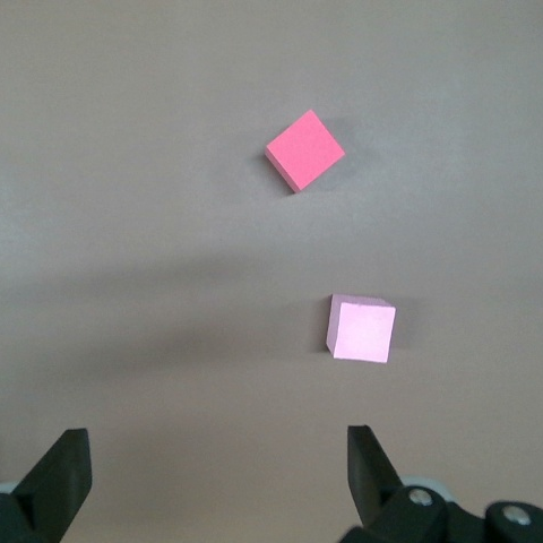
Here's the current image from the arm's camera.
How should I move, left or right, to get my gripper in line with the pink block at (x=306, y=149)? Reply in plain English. From what I can see, right.
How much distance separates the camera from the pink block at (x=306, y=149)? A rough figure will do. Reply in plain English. I'd estimate 46 cm.
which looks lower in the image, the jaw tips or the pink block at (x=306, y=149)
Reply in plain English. In the image, the jaw tips appear lower than the pink block at (x=306, y=149).
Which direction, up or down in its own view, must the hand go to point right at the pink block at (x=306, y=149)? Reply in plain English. Shift up, then it points at the pink block at (x=306, y=149).
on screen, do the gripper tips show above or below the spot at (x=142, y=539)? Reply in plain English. In the image, the gripper tips are above the spot at (x=142, y=539).
